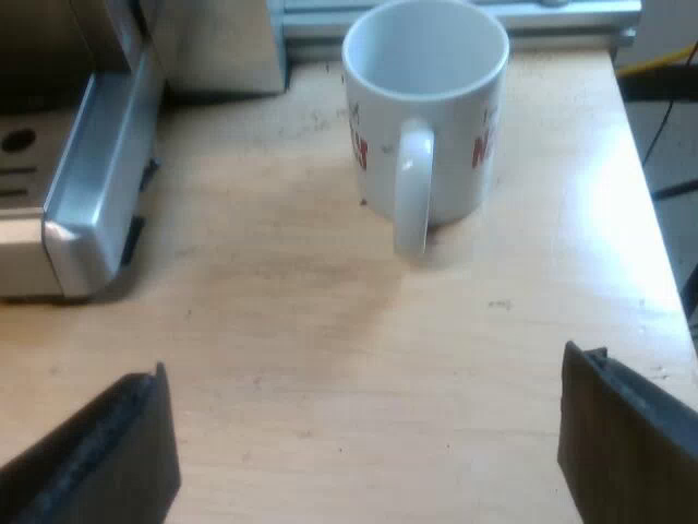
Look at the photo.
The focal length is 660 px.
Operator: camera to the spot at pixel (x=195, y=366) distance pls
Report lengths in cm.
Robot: 33.3 centimetres.
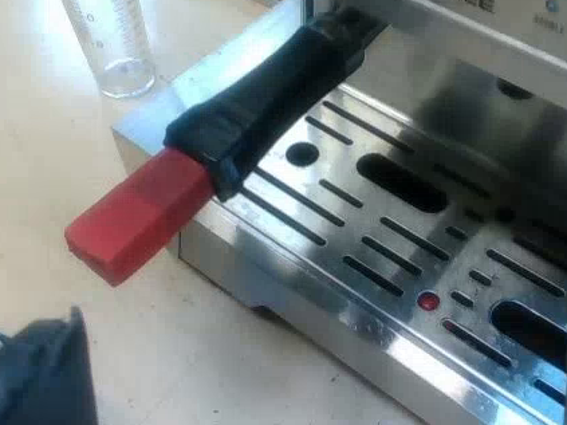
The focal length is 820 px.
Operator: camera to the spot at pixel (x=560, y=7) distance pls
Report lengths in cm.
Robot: 21.5 centimetres.
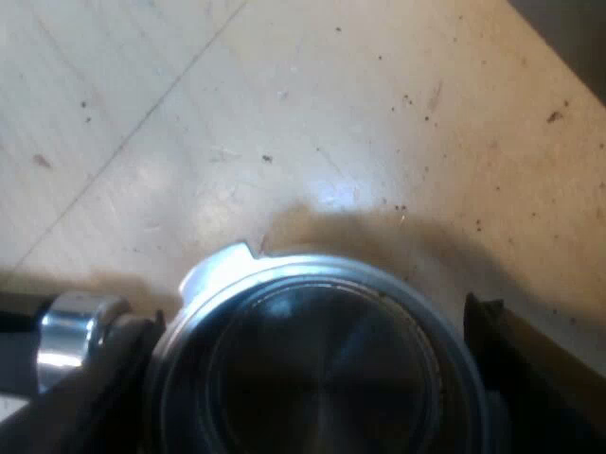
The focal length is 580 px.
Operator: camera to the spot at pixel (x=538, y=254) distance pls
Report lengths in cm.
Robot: 12.6 centimetres.
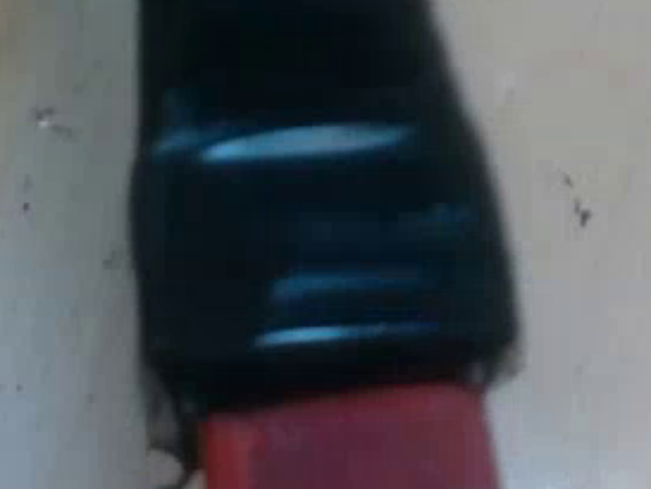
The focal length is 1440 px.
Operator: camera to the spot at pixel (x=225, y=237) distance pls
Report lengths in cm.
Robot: 9.5 centimetres.
